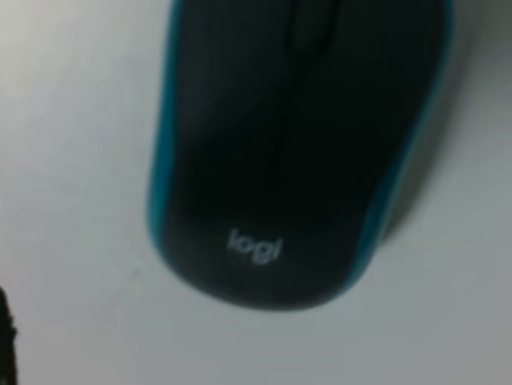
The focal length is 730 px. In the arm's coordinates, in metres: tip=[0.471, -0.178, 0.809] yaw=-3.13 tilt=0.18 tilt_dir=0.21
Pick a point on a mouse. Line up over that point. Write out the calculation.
Mouse: pixel (311, 28)
Spot straight below the gripper: (315, 225)
Error right in the picture ≈ -0.003 m
Error up in the picture ≈ 0.040 m
Picture right, in the arm's axes = (cos(yaw), sin(yaw)) = (cos(-3.13), sin(-3.13)) = (-1.000, -0.012)
Picture up, in the arm's axes = (-sin(yaw), cos(yaw)) = (0.012, -1.000)
Move = error right × picture right + error up × picture up = -0.003 × (-1.000, -0.012) + 0.040 × (0.012, -1.000) = (0.003, -0.040) m
Goal = tip + move = (0.471, -0.178) + (0.003, -0.040) = (0.474, -0.218) m
Length of the move = √(0.003² + (-0.040)²) = 0.040 m
Already lined up (within 0.02 m)? 0.040 ≥ 0.02, so no
